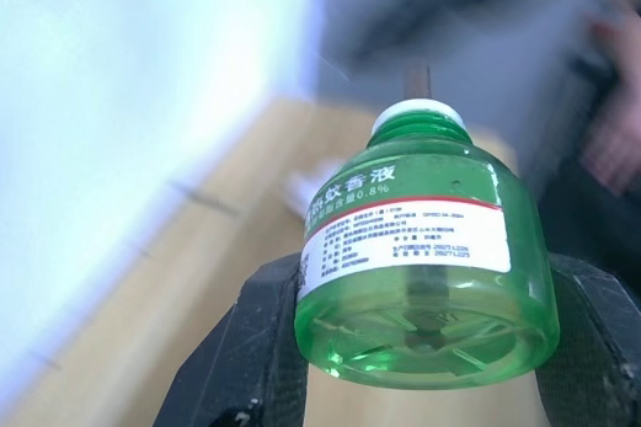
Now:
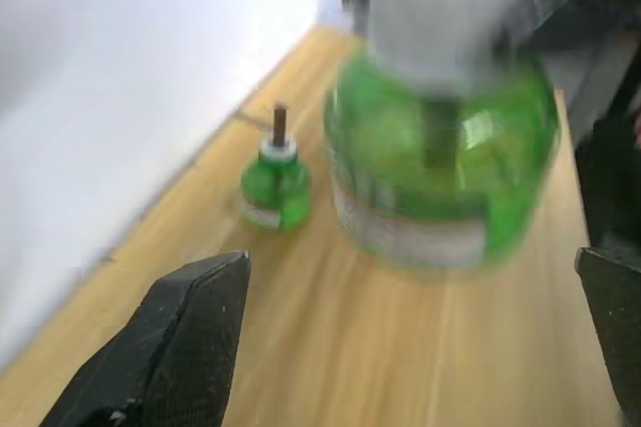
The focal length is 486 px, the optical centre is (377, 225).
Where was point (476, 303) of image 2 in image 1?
hidden
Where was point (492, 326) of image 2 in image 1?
hidden
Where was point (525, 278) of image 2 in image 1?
hidden
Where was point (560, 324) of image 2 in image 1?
hidden
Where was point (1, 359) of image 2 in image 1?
out of view
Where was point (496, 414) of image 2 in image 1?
out of view
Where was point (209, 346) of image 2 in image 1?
on the gripper
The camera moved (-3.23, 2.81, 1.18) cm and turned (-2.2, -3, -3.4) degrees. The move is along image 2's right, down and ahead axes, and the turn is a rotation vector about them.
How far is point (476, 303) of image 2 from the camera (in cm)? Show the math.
In image 1: hidden, so can't triangulate
Estimated depth ≈ 28.7 cm
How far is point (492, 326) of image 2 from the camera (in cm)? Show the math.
In image 1: hidden, so can't triangulate
Estimated depth ≈ 27.8 cm
